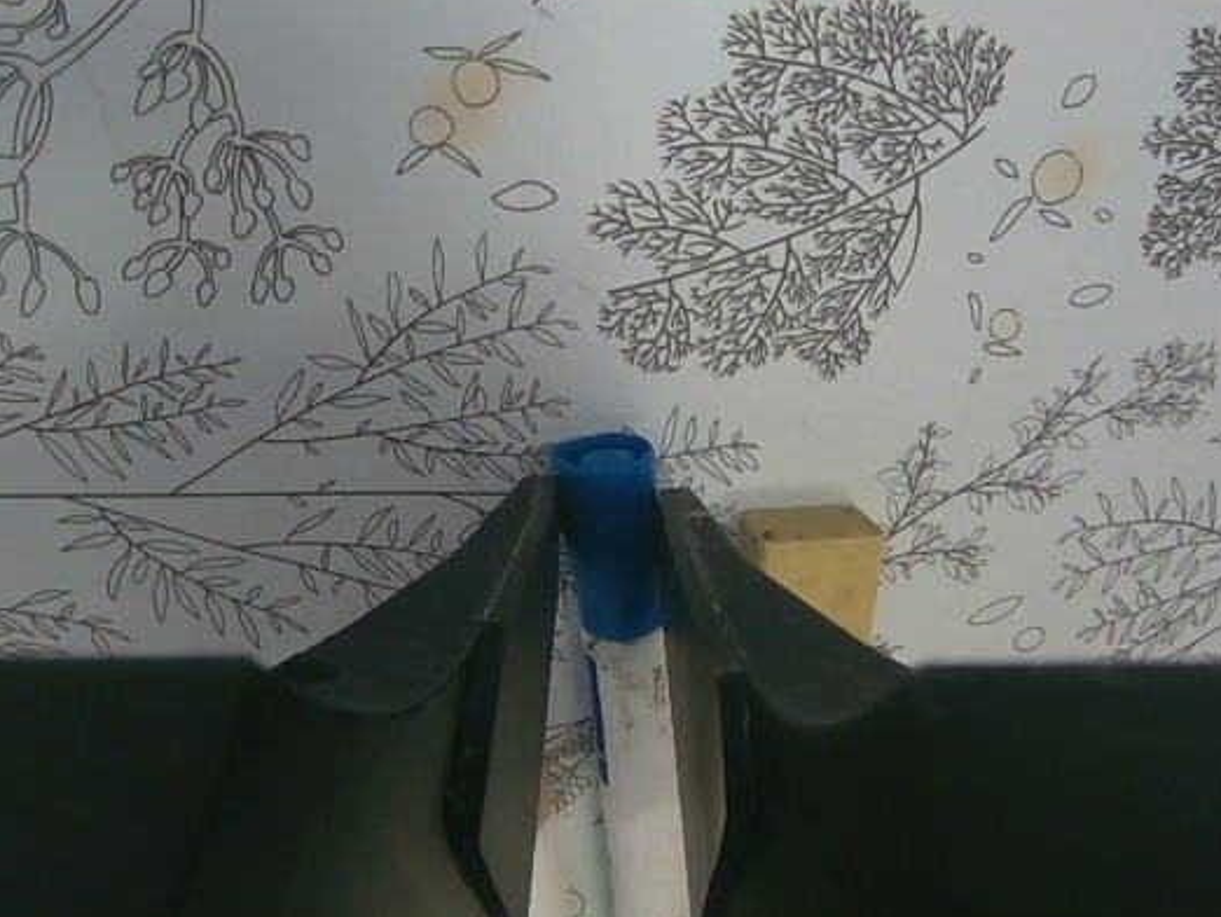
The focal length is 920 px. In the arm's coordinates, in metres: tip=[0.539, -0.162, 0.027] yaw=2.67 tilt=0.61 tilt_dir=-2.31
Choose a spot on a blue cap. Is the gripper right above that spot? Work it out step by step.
Blue cap: pixel (604, 471)
Where the gripper would land: (607, 502)
Offset right in the image: about -0.001 m
Offset up in the image: about 0.007 m
Image right, in the arm's axes = (cos(yaw), sin(yaw)) = (cos(2.67), sin(2.67)) = (-0.891, 0.454)
Image up, in the arm's axes = (-sin(yaw), cos(yaw)) = (-0.454, -0.891)
Move = offset right * image right + offset up * image up = -0.001 * (-0.891, 0.454) + 0.007 * (-0.454, -0.891) = (-0.002, -0.007) m
New position = tip + move = (0.539, -0.162) + (-0.002, -0.007) = (0.537, -0.169) m
Length of the move = sqrt((-0.002)^2 + (-0.007)^2) = 0.007 m
Lined up (within 0.02 m)? 0.007 < 0.02, so yes
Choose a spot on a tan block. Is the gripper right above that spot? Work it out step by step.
Tan block: pixel (817, 548)
Where the gripper would land: (607, 502)
Offset right in the image: about 0.033 m
Offset up in the image: about -0.008 m
Image right, in the arm's axes = (cos(yaw), sin(yaw)) = (cos(2.67), sin(2.67)) = (-0.891, 0.454)
Image up, in the arm's axes = (-sin(yaw), cos(yaw)) = (-0.454, -0.891)
Move = offset right * image right + offset up * image up = 0.033 * (-0.891, 0.454) + (-0.008) * (-0.454, -0.891) = (-0.026, 0.022) m
New position = tip + move = (0.539, -0.162) + (-0.026, 0.022) = (0.513, -0.140) m
Length of the move = sqrt((-0.026)^2 + 0.022^2) = 0.034 m
Lined up (within 0.02 m)? 0.034 >= 0.02, so no
